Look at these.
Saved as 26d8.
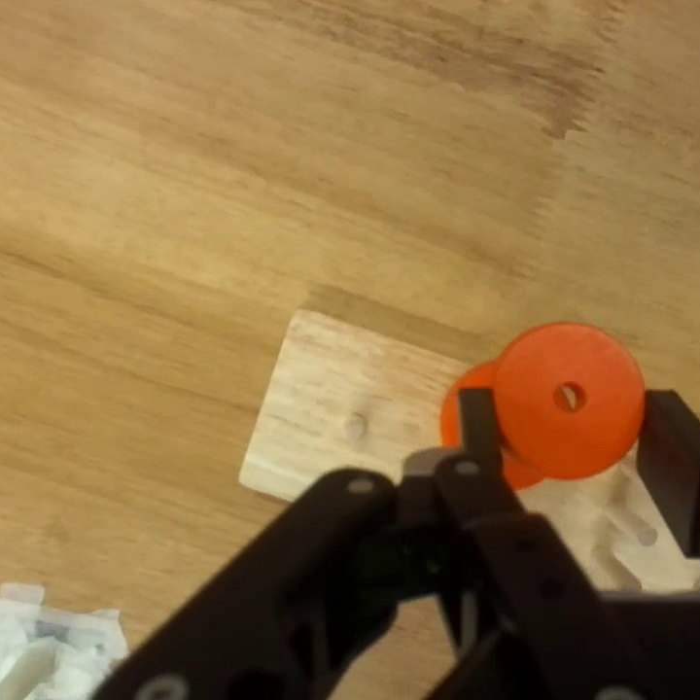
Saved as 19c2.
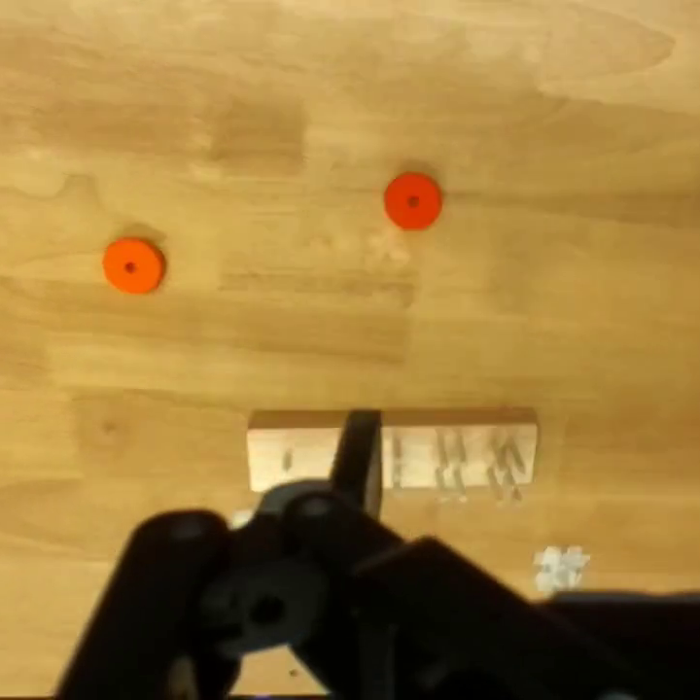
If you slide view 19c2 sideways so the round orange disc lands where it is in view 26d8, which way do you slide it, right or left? right
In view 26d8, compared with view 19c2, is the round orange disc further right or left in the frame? right
